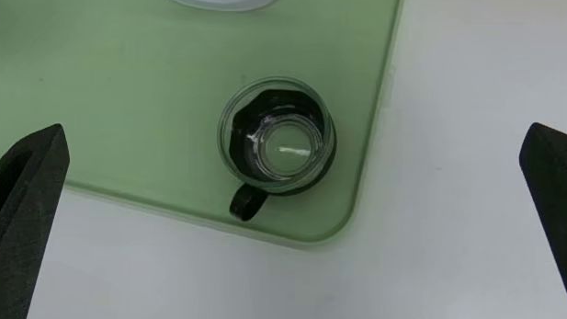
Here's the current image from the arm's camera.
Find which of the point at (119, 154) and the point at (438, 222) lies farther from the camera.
The point at (119, 154).

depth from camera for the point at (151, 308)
44 cm.

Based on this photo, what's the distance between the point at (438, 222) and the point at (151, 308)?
22 cm.

